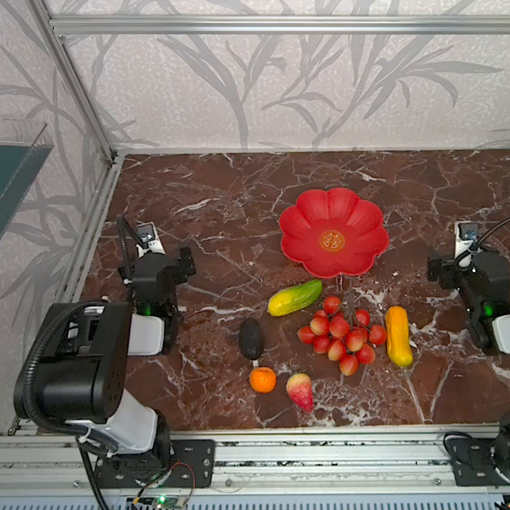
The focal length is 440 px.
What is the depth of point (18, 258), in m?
0.893
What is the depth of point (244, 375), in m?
0.852
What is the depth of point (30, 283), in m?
0.927
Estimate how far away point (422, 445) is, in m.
0.790
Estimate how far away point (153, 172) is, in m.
1.194
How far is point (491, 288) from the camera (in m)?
0.732
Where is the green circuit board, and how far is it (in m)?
(161, 501), 0.722 m
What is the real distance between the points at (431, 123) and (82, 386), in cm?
104.6
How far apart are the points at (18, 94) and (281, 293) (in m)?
0.677
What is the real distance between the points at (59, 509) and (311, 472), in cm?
41.7
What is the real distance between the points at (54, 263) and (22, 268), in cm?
11.1
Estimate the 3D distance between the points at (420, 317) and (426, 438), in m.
0.228
